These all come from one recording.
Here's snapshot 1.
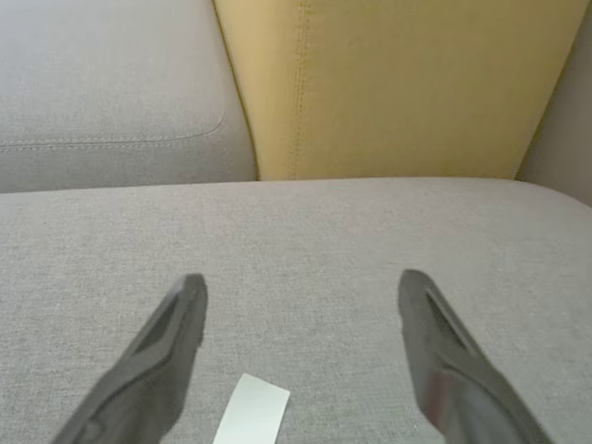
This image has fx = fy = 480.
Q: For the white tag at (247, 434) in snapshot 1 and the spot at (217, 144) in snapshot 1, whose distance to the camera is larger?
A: the spot at (217, 144) in snapshot 1
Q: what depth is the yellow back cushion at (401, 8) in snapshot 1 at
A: about 424 millimeters
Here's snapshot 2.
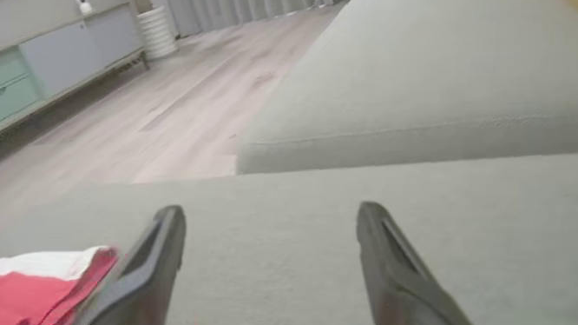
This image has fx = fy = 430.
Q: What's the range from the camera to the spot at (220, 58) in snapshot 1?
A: about 720 millimeters
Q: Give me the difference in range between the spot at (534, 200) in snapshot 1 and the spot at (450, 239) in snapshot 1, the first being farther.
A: about 78 millimeters
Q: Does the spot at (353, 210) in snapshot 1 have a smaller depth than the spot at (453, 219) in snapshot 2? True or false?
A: false
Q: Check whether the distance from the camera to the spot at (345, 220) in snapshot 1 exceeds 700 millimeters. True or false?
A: false
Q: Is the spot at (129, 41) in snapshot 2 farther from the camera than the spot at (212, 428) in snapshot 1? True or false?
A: true
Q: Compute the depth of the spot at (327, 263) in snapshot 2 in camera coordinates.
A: about 292 millimeters
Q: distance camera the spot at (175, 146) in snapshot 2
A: about 1658 millimeters
